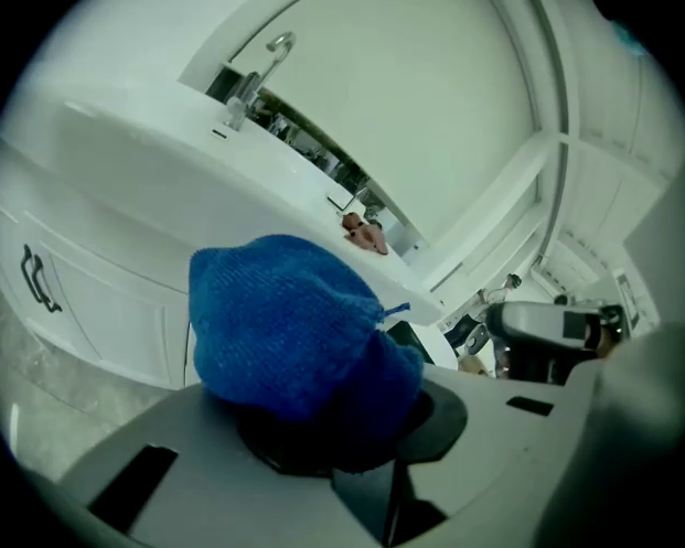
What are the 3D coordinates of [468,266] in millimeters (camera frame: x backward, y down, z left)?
(-1640, -90, -1439)

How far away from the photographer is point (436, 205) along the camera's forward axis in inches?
37.45

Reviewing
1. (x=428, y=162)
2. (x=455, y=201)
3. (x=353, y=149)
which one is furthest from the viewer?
(x=455, y=201)

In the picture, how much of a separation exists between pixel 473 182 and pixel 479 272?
1256 mm

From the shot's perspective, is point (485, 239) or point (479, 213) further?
point (485, 239)

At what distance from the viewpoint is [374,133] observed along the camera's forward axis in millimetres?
598

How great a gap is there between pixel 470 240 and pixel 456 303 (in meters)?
1.066

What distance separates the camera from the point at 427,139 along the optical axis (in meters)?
0.657

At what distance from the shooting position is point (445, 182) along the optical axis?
85.2cm

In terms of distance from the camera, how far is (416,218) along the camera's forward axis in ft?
3.201

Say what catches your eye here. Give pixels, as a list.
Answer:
- bunched blue cloth (298,323)

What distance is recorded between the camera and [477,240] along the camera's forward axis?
109.7 centimetres

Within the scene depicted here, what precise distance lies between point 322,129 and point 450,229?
43.78 inches

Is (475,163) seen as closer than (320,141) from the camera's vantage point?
No

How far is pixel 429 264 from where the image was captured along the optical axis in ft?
3.941

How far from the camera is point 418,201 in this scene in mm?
893

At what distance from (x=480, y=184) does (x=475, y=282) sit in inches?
49.18

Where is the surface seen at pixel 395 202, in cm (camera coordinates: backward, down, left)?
(-86.0, -40.0, -29.3)
